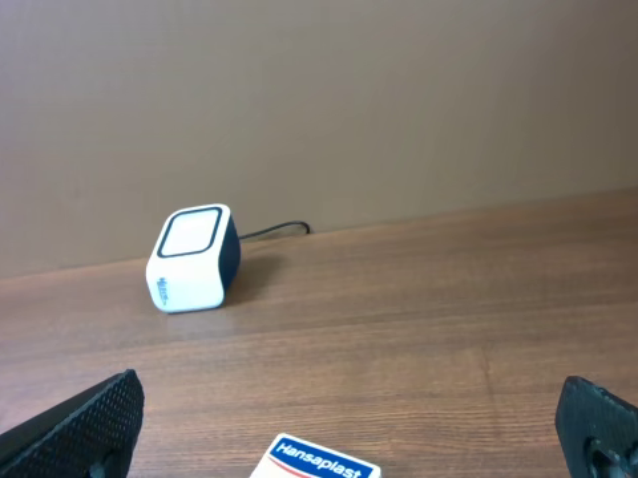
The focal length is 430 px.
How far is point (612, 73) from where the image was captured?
0.51 m

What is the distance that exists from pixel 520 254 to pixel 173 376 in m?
0.39

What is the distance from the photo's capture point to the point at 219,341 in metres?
0.45

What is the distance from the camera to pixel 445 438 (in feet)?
0.94

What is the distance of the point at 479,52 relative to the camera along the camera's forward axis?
1.695ft

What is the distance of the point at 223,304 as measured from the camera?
51.9 cm

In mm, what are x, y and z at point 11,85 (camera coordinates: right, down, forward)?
(-417, -209, 611)

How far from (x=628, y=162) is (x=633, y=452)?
0.62m

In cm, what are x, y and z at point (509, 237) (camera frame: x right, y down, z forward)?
(23.6, -0.2, 51.6)

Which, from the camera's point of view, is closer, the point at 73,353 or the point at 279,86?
the point at 73,353

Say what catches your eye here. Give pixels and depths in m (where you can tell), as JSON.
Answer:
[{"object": "scanner", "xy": [192, 259], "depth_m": 0.500}, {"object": "box", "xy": [320, 461]}]

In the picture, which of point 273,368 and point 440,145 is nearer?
point 273,368

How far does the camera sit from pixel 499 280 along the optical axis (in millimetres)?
437

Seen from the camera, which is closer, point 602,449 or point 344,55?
point 602,449

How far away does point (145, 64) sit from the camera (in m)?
0.57

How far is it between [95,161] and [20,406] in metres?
0.35

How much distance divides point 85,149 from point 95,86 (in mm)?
94

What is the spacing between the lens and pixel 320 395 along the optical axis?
0.35 metres
